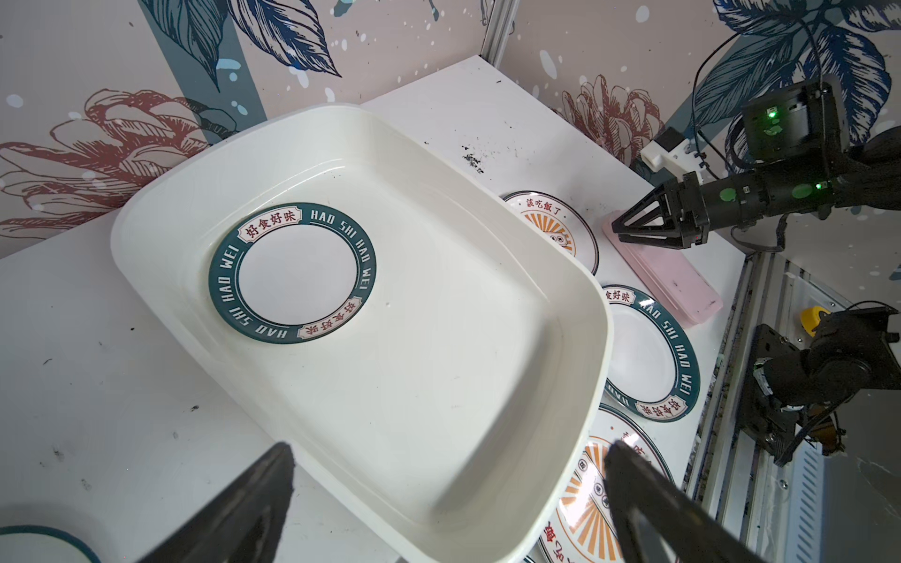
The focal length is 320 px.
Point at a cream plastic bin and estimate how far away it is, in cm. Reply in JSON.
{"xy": [433, 409], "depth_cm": 35.0}
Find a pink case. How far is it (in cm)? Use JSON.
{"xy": [680, 288], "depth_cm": 49.4}
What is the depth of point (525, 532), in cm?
24.4
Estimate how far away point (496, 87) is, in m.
0.704
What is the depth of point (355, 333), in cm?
37.0
